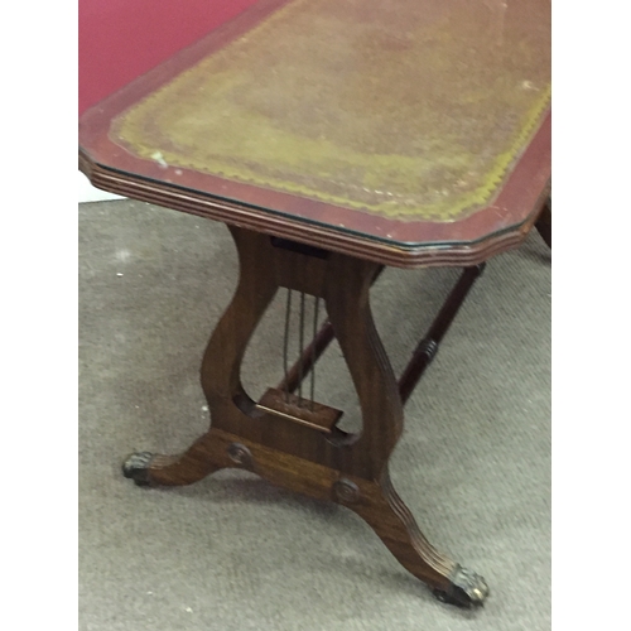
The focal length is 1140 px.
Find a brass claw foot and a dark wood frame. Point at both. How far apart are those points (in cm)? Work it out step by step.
Brass claw foot: at (465, 589), depth ≈ 131.8 cm
Dark wood frame: at (309, 432), depth ≈ 131.4 cm
Offset across the image ≈ 25.7 cm
Depth offset = 131.8 - 131.4 = 0.4 cm
Distance = √(offset across the image² + depth offset²) = √(25.7² + 0.4²) = 25.7 cm
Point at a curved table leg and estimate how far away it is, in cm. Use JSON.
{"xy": [412, 543], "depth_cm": 132.5}
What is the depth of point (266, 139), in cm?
114.0
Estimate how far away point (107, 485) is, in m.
1.46
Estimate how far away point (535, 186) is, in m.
1.10
